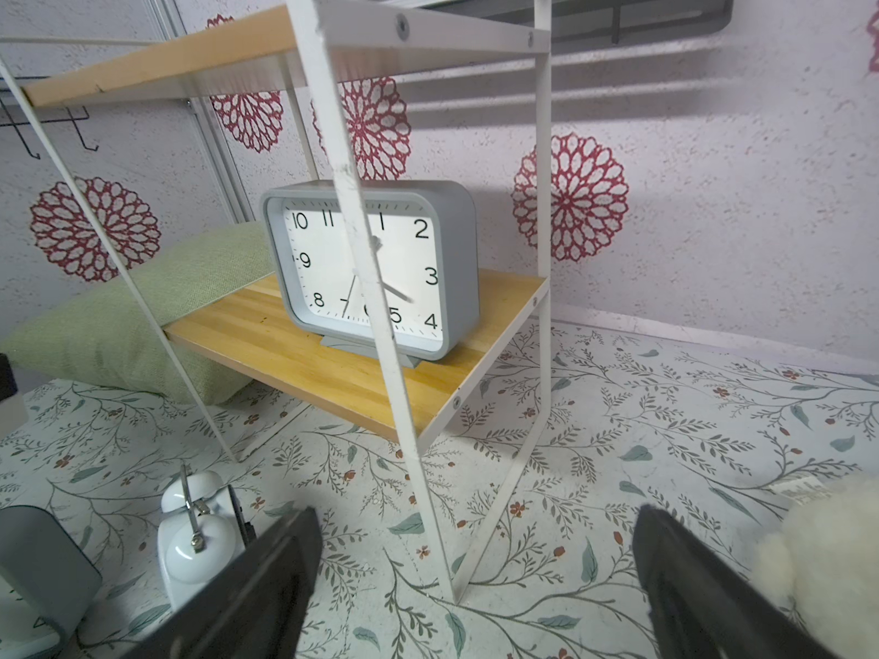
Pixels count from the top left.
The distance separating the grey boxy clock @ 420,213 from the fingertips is 16.4 cm.
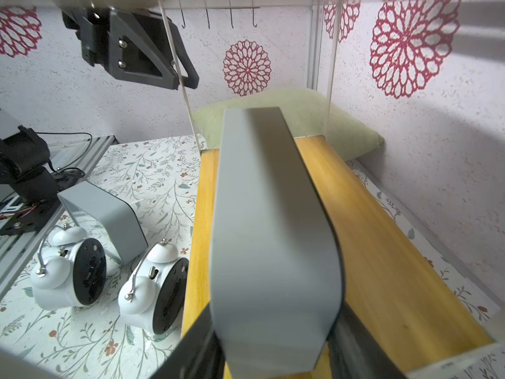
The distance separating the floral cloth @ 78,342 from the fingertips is 35.6 cm.
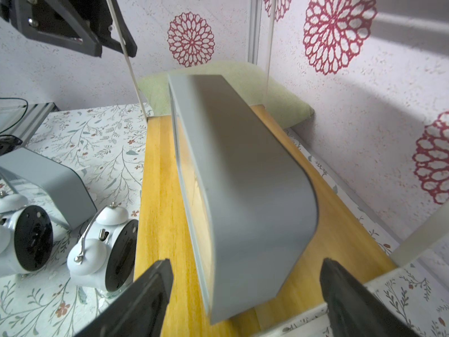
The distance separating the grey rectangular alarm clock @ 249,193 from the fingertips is 5.1 cm.
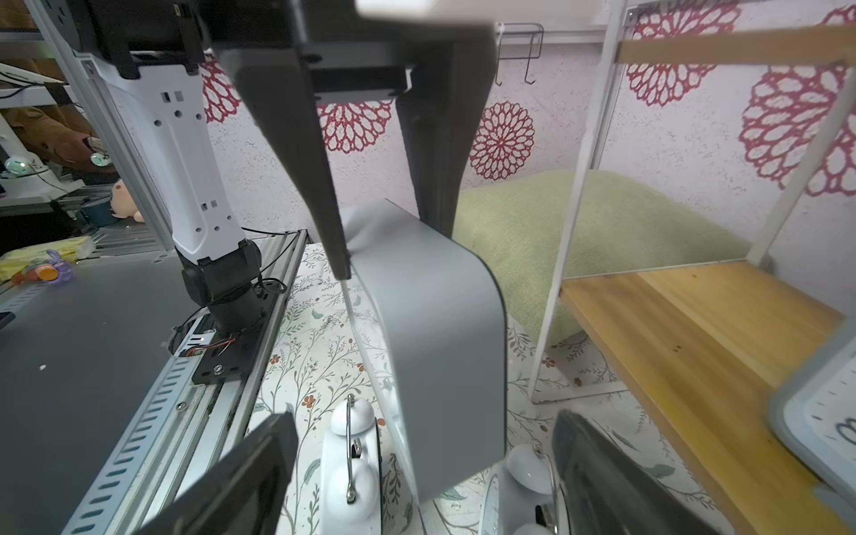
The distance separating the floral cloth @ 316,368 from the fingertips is 35.7 cm.
